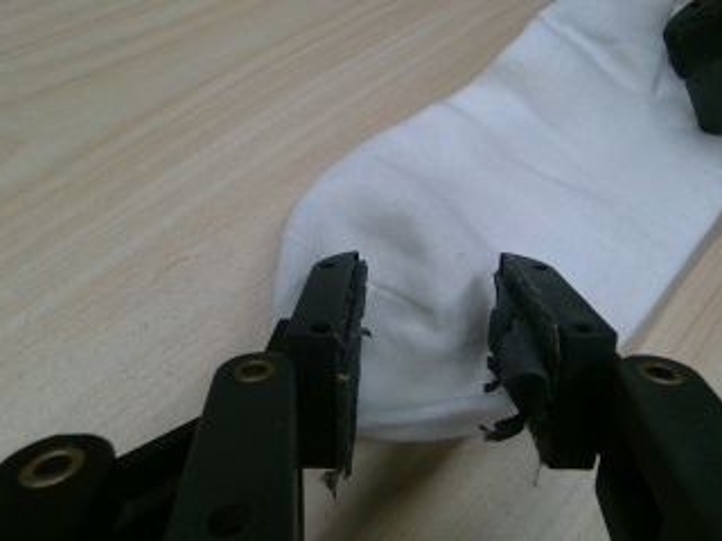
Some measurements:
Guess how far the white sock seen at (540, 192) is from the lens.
5.0 in
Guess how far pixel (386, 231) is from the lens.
4.2 in
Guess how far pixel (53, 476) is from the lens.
2.2 in
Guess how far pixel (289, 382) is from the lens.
2.6 in
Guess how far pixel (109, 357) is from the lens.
4.4 in
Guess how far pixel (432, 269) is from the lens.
4.0 in
